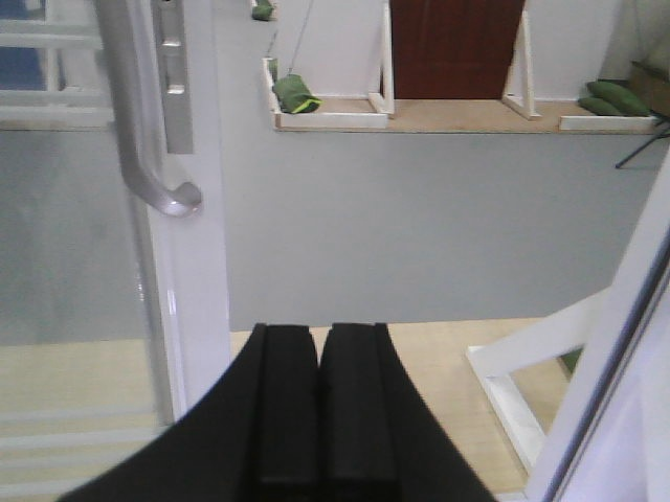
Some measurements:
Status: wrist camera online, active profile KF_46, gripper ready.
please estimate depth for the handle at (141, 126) 48 centimetres.
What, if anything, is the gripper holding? The gripper does not appear to be holding anything.
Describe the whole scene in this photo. A dark gripper points toward an open white frame with a silver handle on its left upright. Beyond it are a grey floor area, pale wood-coloured flooring and white supports. In the background there is a dark reddish-brown panel, along with some green bag-like objects resting near the white supports.
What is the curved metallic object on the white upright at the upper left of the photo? A silver handle
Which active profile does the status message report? The active profile is KF_46.
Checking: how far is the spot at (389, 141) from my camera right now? 277 centimetres.
